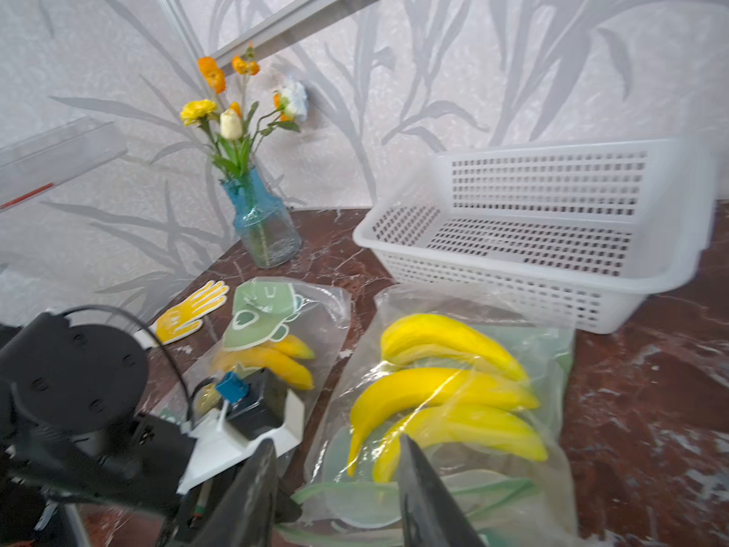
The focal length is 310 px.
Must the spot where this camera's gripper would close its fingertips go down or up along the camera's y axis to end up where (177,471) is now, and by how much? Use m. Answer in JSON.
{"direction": "down", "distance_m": 0.081}

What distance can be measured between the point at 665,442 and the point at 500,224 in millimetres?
332

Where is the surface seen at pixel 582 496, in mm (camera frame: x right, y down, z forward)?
(172, 166, 262)

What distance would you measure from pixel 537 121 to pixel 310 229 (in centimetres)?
49.9

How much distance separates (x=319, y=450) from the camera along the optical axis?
0.346 meters

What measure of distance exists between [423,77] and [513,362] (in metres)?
0.483

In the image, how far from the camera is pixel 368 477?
30.7 cm

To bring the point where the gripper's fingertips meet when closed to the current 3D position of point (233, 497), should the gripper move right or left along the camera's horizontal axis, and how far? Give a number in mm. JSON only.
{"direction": "left", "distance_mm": 21}

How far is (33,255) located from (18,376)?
653 mm

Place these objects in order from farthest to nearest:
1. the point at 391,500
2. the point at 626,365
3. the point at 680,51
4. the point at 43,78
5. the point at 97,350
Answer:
1. the point at 43,78
2. the point at 680,51
3. the point at 626,365
4. the point at 391,500
5. the point at 97,350

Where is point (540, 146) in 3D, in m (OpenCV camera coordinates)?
(0.255, -0.174, 0.482)

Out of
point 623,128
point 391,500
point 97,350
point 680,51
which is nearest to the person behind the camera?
point 97,350

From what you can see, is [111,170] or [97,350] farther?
[111,170]

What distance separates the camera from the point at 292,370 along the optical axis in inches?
16.07

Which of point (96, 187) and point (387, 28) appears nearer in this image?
point (387, 28)

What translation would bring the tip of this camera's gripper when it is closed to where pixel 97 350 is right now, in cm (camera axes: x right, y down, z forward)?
(-14.7, -0.9, 7.0)

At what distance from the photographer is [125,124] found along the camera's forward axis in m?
0.657

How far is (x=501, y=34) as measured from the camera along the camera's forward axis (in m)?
0.485

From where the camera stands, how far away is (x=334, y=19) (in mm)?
575

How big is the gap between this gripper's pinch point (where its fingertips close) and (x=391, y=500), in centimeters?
21.1

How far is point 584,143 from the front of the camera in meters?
0.448

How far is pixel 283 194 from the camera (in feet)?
3.104

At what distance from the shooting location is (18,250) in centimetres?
53.7

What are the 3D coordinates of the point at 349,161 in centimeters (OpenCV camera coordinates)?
(-4.0, -25.2, 74.8)

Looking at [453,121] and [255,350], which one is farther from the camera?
[453,121]

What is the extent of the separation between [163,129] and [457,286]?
77.7 centimetres

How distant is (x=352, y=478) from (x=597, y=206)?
1.524 feet
